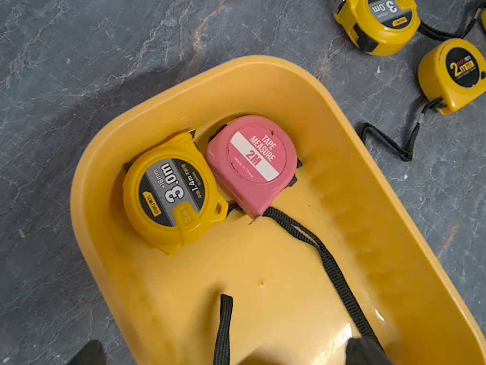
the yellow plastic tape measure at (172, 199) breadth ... 6 cm
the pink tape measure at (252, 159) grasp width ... 6 cm
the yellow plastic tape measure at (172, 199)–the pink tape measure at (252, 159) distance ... 6 cm
